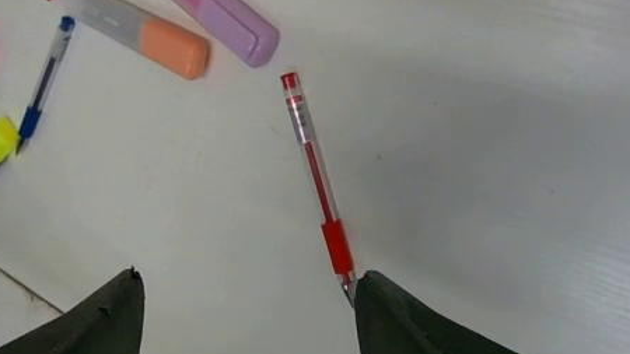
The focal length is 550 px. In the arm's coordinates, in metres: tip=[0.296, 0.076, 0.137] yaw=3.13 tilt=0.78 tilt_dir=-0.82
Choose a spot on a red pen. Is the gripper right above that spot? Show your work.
Red pen: at (331, 227)
Where the gripper would land: (428, 164)
Gap right in the image: about -0.049 m
Gap up in the image: about -0.042 m
Image right, in the arm's axes = (cos(yaw), sin(yaw)) = (cos(3.13), sin(3.13)) = (-1.000, 0.012)
Image up, in the arm's axes = (-sin(yaw), cos(yaw)) = (-0.012, -1.000)
Move = gap right * image right + gap up * image up = -0.049 * (-1.000, 0.012) + (-0.042) * (-0.012, -1.000) = (0.050, 0.041) m
New position = tip + move = (0.296, 0.076) + (0.050, 0.041) = (0.346, 0.117) m
Distance to move = sqrt(0.050^2 + 0.041^2) = 0.065 m
Lined up (within 0.02 m)? 0.065 >= 0.02, so no
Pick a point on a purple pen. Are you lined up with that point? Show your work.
Purple pen: at (235, 24)
Where the gripper would land: (428, 164)
Gap right in the image: about -0.103 m
Gap up in the image: about 0.066 m
Image right, in the arm's axes = (cos(yaw), sin(yaw)) = (cos(3.13), sin(3.13)) = (-1.000, 0.012)
Image up, in the arm's axes = (-sin(yaw), cos(yaw)) = (-0.012, -1.000)
Move = gap right * image right + gap up * image up = -0.103 * (-1.000, 0.012) + 0.066 * (-0.012, -1.000) = (0.102, -0.067) m
New position = tip + move = (0.296, 0.076) + (0.102, -0.067) = (0.398, 0.009) m
Distance to move = sqrt(0.102^2 + (-0.067)^2) = 0.122 m
Lined up (within 0.02 m)? 0.122 >= 0.02, so no
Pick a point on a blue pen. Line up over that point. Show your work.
Blue pen: at (67, 24)
Where the gripper would land: (428, 164)
Gap right in the image: about -0.252 m
Gap up in the image: about 0.066 m
Image right, in the arm's axes = (cos(yaw), sin(yaw)) = (cos(3.13), sin(3.13)) = (-1.000, 0.012)
Image up, in the arm's axes = (-sin(yaw), cos(yaw)) = (-0.012, -1.000)
Move = gap right * image right + gap up * image up = -0.252 * (-1.000, 0.012) + 0.066 * (-0.012, -1.000) = (0.251, -0.069) m
New position = tip + move = (0.296, 0.076) + (0.251, -0.069) = (0.547, 0.007) m
Distance to move = sqrt(0.251^2 + (-0.069)^2) = 0.260 m
Lined up to begin with (within 0.02 m)? 0.260 >= 0.02, so no
